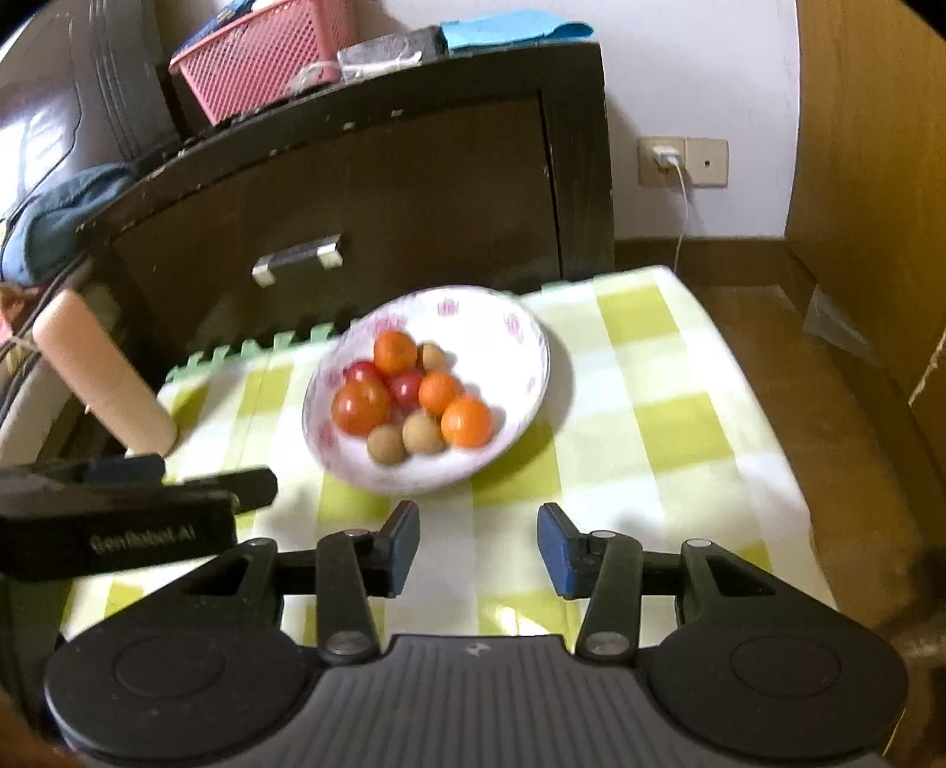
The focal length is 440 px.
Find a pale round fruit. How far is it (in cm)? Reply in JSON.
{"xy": [421, 436], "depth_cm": 28.3}
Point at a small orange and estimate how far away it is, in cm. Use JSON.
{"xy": [438, 390], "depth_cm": 29.2}
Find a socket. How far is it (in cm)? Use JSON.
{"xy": [651, 174], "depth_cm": 64.2}
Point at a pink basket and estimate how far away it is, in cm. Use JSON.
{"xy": [241, 68], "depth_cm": 38.9}
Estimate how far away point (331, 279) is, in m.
0.389
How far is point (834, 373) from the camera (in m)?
0.594
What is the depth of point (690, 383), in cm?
28.7
